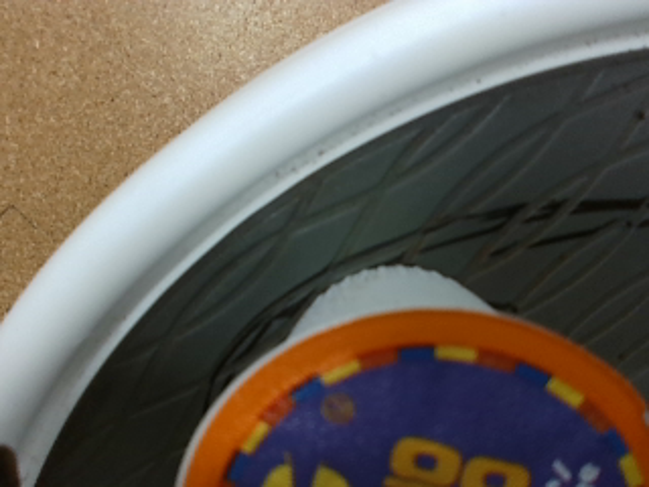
Q: What is the depth value of the point at (384, 86)?
(a) 4.8 cm
(b) 8.6 cm
A: b
Q: What is the depth value of the point at (67, 285)?
(a) 9.4 cm
(b) 4.9 cm
A: a
Q: What is the depth value of the pod at (426, 396)?
(a) 10.3 cm
(b) 5.8 cm
A: b
Q: What is the depth value of the point at (130, 53)?
(a) 55.7 cm
(b) 116.3 cm
(c) 26.7 cm
(d) 242.9 cm
A: c
